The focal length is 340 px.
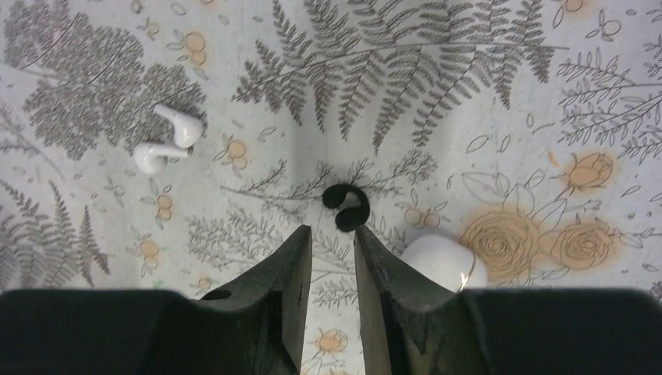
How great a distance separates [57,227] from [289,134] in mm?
179

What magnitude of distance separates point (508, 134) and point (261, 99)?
0.128 meters

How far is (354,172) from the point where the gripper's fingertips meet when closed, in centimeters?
4.6

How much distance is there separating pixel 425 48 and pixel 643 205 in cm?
13.2

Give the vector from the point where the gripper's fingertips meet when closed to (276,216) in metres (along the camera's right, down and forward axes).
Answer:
(-0.033, -0.004, 0.049)

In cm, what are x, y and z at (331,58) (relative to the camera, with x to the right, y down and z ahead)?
(-0.1, -6.7, 17.0)

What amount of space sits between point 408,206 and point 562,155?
0.258ft

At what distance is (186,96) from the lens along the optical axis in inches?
7.38

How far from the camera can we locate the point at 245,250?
208 millimetres

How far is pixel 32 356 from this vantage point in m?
0.030

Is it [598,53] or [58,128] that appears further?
[58,128]

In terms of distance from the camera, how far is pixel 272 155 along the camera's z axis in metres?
0.189

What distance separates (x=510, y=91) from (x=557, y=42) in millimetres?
28

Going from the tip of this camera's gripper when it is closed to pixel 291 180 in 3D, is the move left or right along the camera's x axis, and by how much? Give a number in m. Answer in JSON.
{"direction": "left", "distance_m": 0.023}

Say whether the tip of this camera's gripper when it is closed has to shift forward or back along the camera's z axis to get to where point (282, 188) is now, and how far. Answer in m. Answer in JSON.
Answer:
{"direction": "forward", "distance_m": 0.044}

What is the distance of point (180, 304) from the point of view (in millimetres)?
34

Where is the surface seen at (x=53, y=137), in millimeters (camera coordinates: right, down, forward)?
(-176, -34, 209)

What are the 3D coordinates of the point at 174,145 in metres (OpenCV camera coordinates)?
(-0.093, -0.027, 0.197)

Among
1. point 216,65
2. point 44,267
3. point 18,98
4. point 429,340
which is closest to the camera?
point 429,340

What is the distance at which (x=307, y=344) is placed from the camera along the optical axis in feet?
0.721

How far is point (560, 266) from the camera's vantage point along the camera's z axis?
179 millimetres

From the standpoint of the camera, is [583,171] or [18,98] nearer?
[583,171]

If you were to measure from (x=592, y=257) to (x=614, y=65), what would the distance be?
9.5cm

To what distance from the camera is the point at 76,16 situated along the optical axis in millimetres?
186

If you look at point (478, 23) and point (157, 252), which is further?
point (157, 252)

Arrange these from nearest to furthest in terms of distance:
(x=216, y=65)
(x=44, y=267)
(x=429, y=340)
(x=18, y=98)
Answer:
(x=429, y=340)
(x=216, y=65)
(x=18, y=98)
(x=44, y=267)

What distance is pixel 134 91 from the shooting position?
0.192 m
